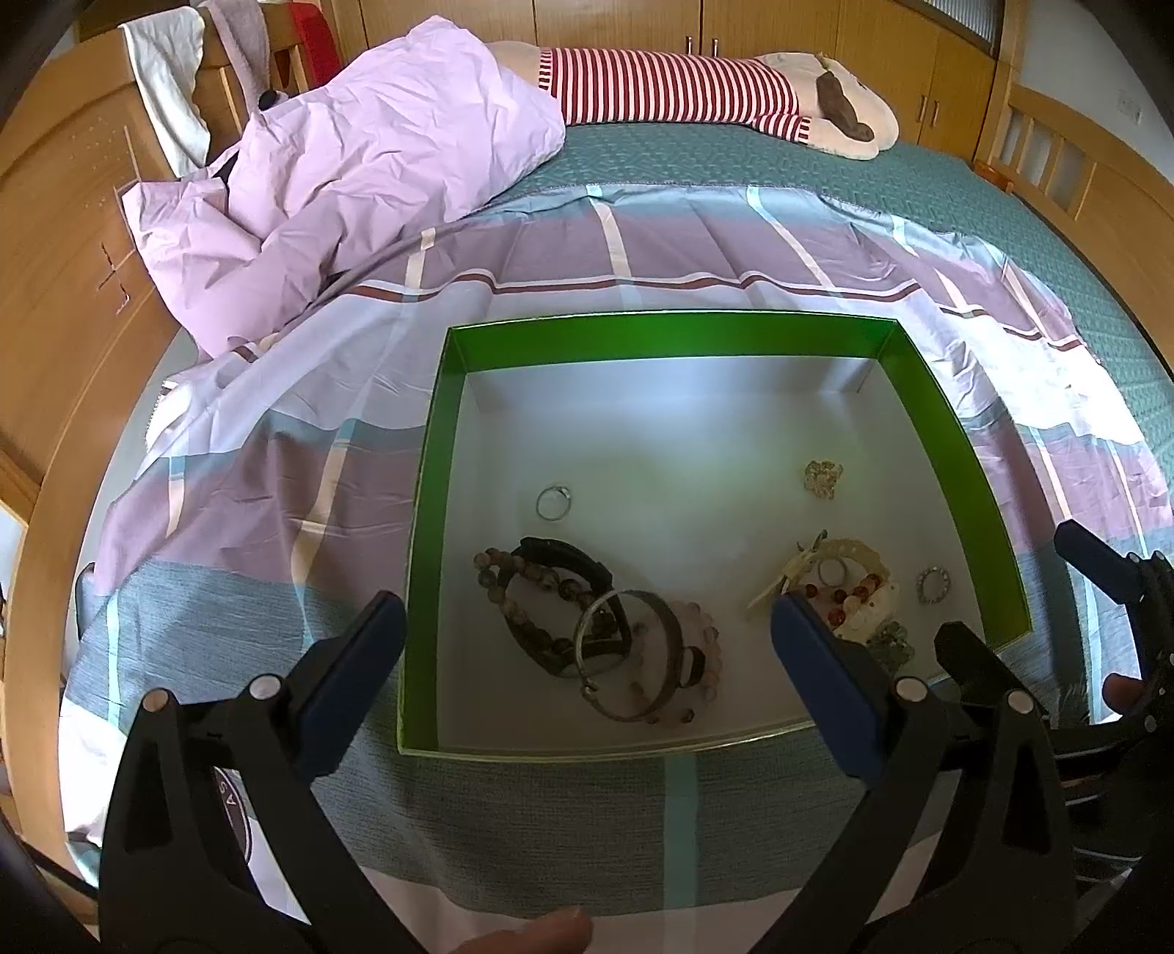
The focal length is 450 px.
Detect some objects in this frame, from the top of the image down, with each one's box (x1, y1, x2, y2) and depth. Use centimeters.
pink blanket: [123, 17, 565, 357], 37.1 cm
green box: [398, 311, 1029, 760], 22.9 cm
silver ring: [535, 484, 572, 522], 24.8 cm
silver bangle: [573, 589, 685, 723], 20.5 cm

